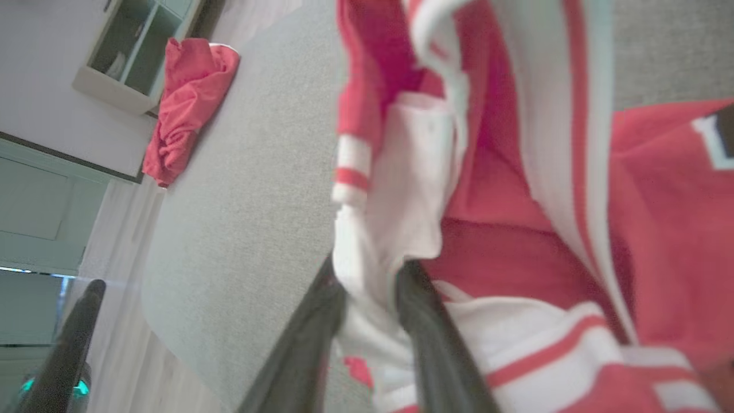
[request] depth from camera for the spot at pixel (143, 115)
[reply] About 1.81 m
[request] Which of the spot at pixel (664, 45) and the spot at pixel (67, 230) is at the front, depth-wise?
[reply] The spot at pixel (664, 45)
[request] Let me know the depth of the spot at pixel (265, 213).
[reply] About 0.25 m
